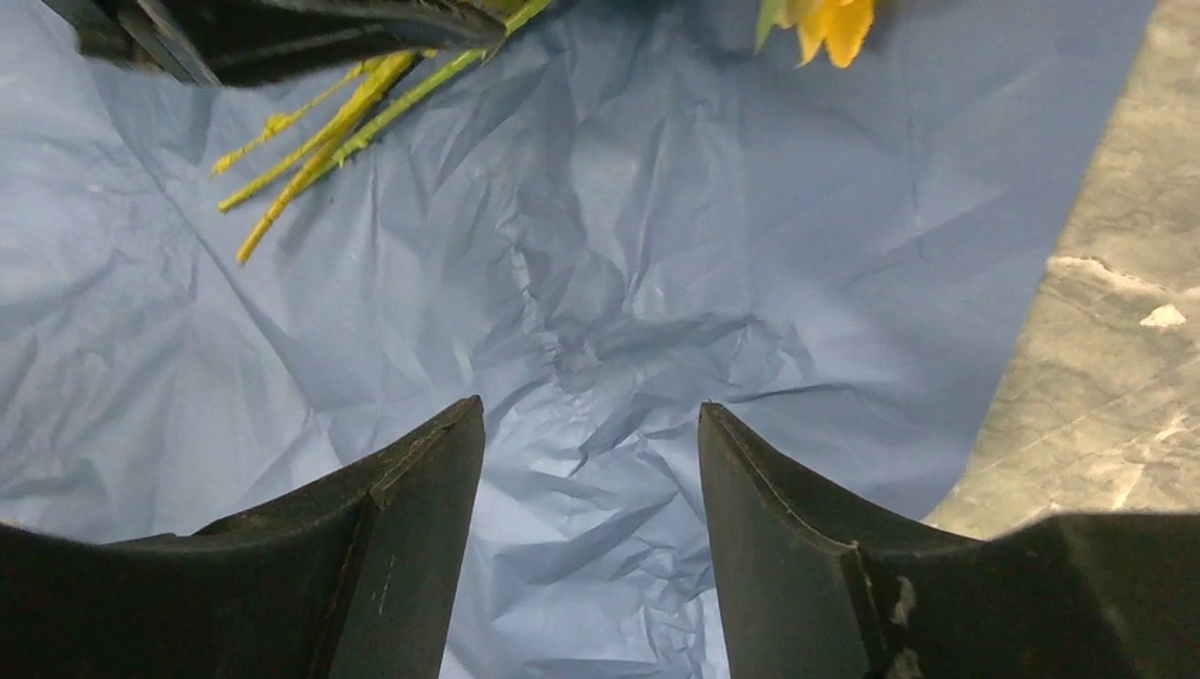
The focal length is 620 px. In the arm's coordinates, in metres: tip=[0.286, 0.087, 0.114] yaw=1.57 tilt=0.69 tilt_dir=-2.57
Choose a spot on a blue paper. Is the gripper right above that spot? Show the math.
Blue paper: at (664, 225)
Spot straight below the gripper: (705, 312)
Offset right in the image ≈ -0.017 m
Offset up in the image ≈ 0.032 m
Image right, in the arm's axes = (cos(yaw), sin(yaw)) = (cos(1.57), sin(1.57)) = (0.001, 1.000)
Image up, in the arm's axes = (-sin(yaw), cos(yaw)) = (-1.000, 0.001)
Move = offset right · image right + offset up · image up = -0.017 · (0.001, 1.000) + 0.032 · (-1.000, 0.001) = (-0.032, -0.017) m
Target = tip + move = (0.286, 0.087) + (-0.032, -0.017) = (0.254, 0.070) m
Length of the move = √((-0.032)² + (-0.017)²) = 0.036 m
Lined up (within 0.02 m)? 0.036 ≥ 0.02, so no
